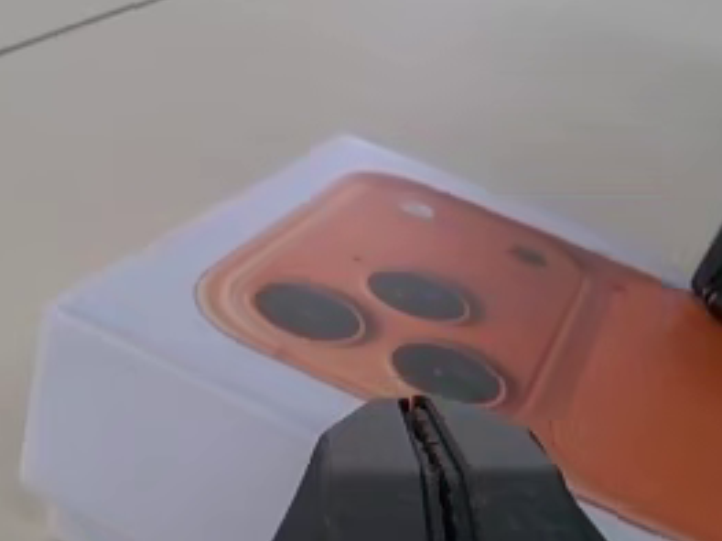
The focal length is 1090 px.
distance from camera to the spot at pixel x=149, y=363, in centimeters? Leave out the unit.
12.5
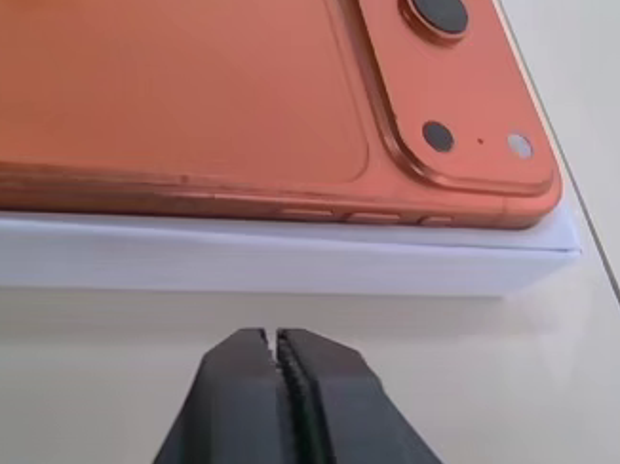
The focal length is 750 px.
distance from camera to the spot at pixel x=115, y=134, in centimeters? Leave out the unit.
12.2
